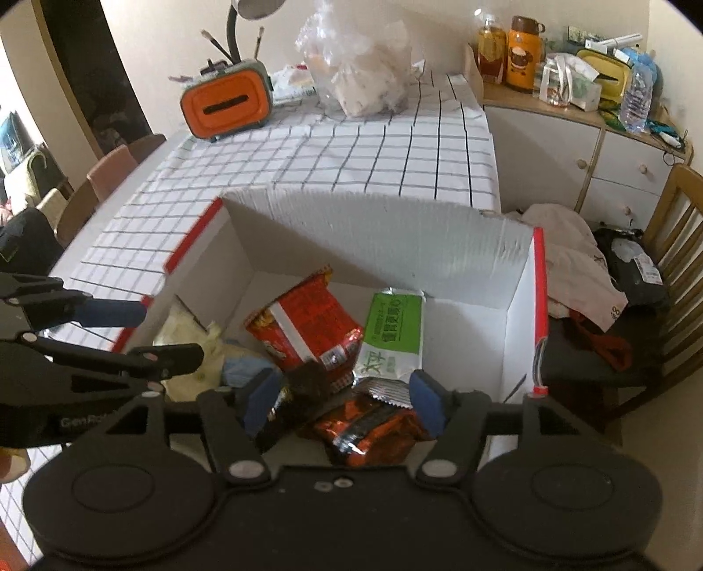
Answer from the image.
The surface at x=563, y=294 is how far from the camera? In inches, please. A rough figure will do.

22 in

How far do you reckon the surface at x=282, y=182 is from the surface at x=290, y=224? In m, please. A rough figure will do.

0.22 m

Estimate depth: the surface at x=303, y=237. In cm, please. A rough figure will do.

30 cm

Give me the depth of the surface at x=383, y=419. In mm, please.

197 mm

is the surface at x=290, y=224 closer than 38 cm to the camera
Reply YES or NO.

YES

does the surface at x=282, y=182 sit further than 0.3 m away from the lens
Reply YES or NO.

YES

